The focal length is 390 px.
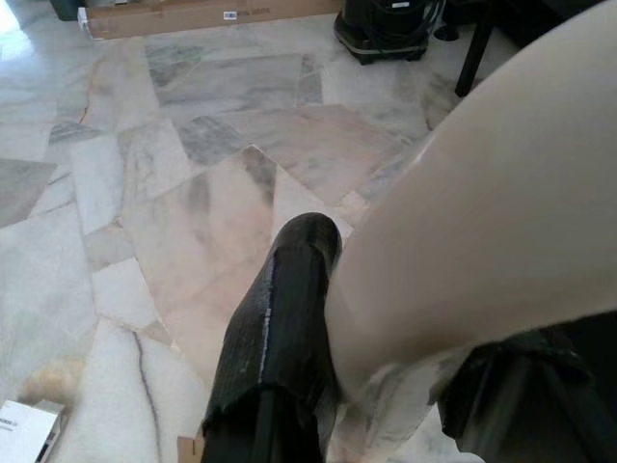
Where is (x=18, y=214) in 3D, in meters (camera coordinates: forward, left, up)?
(0.960, 0.723, 0.032)

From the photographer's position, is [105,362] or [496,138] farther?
[105,362]

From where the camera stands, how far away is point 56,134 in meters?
1.124

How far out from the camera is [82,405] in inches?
27.87

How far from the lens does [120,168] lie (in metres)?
1.041

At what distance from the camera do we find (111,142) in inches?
43.33

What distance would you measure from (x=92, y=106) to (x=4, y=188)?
0.351 metres

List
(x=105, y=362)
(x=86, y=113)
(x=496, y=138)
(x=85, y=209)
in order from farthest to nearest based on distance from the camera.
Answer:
(x=86, y=113) → (x=85, y=209) → (x=105, y=362) → (x=496, y=138)

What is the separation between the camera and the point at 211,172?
3.374ft

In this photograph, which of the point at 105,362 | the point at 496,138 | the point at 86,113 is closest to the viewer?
the point at 496,138

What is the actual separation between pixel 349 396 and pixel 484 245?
1.53 inches

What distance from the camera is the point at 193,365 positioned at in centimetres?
74.8

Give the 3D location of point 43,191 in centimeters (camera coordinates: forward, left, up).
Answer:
(100.1, 68.9, 9.3)

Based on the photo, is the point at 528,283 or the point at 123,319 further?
the point at 123,319

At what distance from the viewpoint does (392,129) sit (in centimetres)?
110.9

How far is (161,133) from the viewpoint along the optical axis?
3.667 ft

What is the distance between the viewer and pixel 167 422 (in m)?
0.690

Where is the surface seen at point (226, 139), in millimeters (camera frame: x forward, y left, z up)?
(1100, 238, 249)

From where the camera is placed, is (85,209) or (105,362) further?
(85,209)

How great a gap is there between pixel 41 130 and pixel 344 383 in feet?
4.471

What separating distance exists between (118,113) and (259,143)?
464mm

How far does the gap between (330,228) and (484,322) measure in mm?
50

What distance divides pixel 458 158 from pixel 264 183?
951mm
